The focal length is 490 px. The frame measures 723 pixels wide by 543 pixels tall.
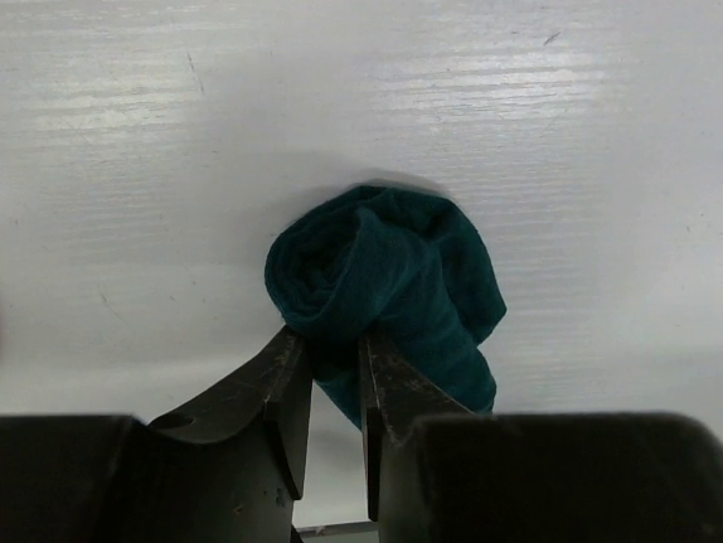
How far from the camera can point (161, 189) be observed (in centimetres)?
14.3

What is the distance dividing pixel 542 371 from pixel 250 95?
168 millimetres

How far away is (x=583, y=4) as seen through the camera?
0.12 meters

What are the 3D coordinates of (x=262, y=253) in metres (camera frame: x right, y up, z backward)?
(-0.033, 0.006, -0.162)

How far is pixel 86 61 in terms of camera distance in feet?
0.39

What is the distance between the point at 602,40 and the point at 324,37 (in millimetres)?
73

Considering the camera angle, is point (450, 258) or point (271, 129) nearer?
point (271, 129)

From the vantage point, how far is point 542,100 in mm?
138

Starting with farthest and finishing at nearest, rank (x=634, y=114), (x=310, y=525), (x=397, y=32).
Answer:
1. (x=310, y=525)
2. (x=634, y=114)
3. (x=397, y=32)

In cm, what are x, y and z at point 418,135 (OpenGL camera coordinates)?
(1.6, 3.9, -14.1)

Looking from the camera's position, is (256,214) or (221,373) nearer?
(256,214)

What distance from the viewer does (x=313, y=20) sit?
0.12 meters

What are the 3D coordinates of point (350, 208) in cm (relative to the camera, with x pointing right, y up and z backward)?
(-0.3, 1.9, -14.6)

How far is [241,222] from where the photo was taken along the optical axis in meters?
0.15

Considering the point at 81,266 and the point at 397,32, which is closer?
the point at 397,32

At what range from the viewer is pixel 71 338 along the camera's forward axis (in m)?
0.18

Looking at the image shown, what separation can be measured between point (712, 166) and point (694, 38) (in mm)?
46

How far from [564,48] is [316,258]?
0.09 meters

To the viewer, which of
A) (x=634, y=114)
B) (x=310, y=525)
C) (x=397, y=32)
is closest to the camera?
(x=397, y=32)

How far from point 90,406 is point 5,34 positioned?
0.15 m

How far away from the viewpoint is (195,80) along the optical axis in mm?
124

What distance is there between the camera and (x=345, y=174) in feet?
0.48

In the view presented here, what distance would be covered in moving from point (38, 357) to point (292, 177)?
0.12 m
